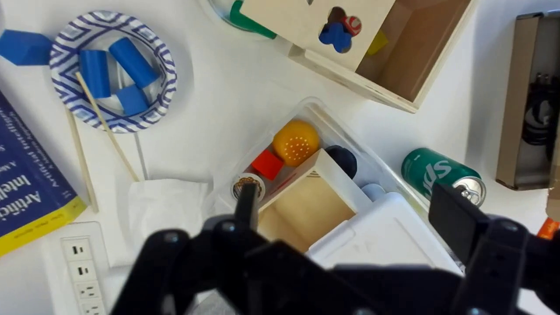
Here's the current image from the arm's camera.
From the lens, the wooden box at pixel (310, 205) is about 48.8 centimeters away.
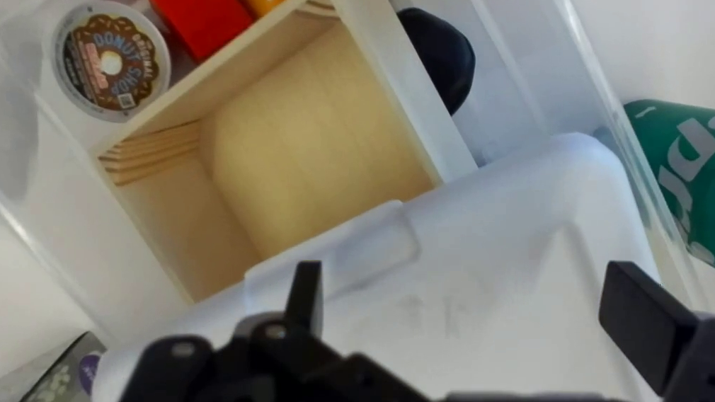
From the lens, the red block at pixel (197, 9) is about 22.9 centimeters away.
